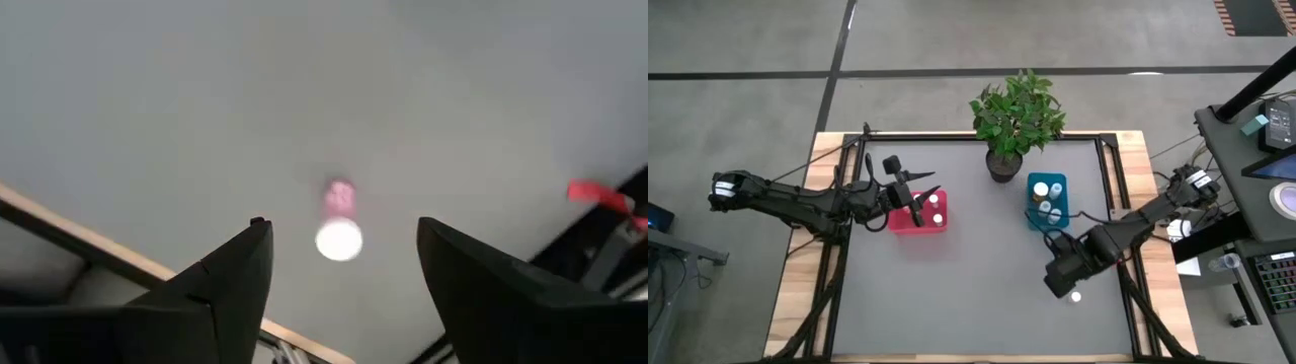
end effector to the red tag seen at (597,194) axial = 11 centimeters
